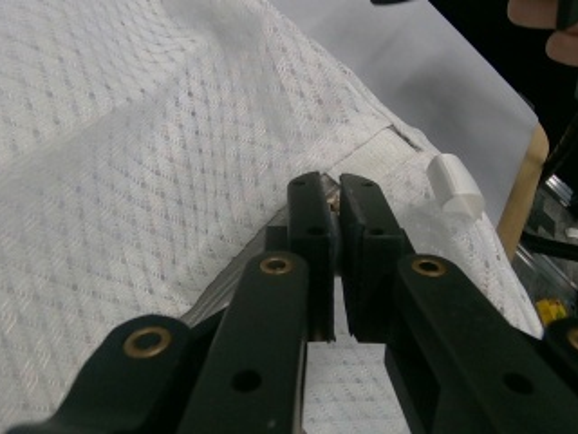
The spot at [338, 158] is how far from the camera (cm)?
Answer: About 13.6 centimeters.
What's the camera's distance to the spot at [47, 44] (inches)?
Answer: Its depth is about 5.7 inches.
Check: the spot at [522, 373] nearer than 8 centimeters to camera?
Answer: yes
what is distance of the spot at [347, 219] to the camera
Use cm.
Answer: Approximately 9.6 centimeters.
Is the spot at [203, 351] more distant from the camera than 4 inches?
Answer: no
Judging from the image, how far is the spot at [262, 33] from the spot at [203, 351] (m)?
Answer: Just about 0.131 meters.
